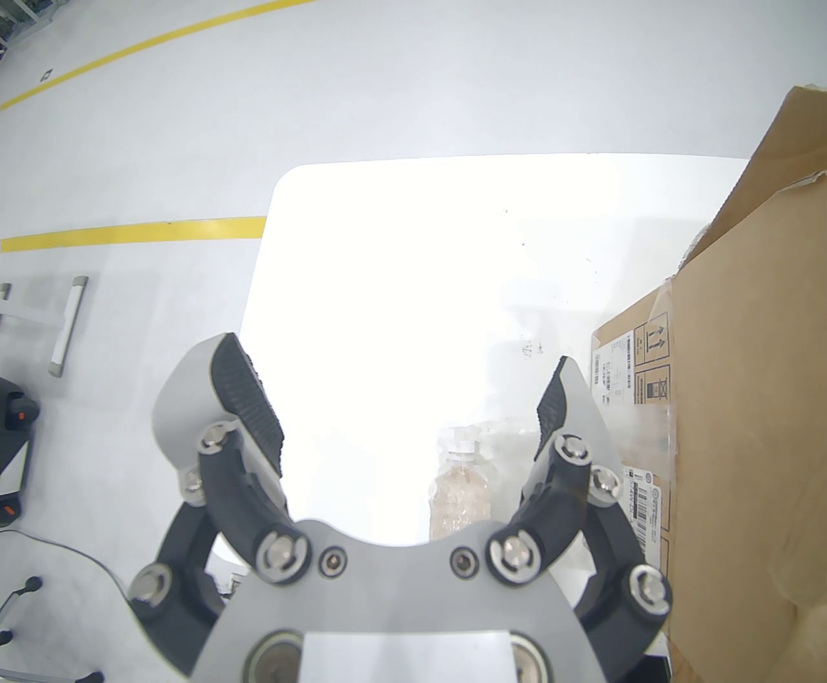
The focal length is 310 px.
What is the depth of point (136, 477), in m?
1.12
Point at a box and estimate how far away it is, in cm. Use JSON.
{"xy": [731, 376], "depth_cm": 14.0}
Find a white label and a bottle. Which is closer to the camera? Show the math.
White label: pixel (612, 363), depth ≈ 27.2 cm
Bottle: pixel (460, 497), depth ≈ 32.1 cm
Depths: 27.2 < 32.1
Closer: white label
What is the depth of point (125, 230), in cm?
141.1
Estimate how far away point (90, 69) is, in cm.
190.3
